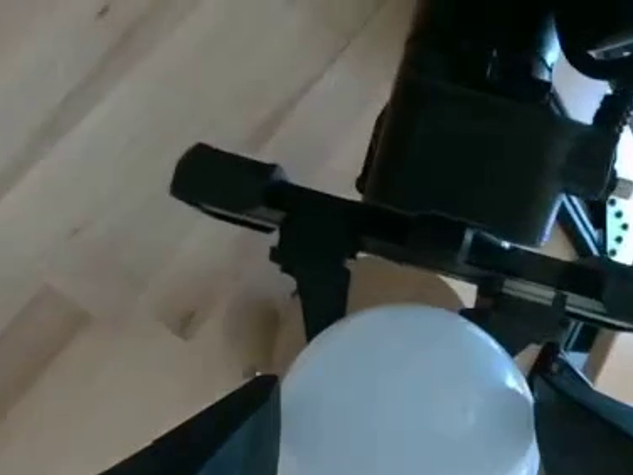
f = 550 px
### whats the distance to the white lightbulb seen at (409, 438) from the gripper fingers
0.9 cm

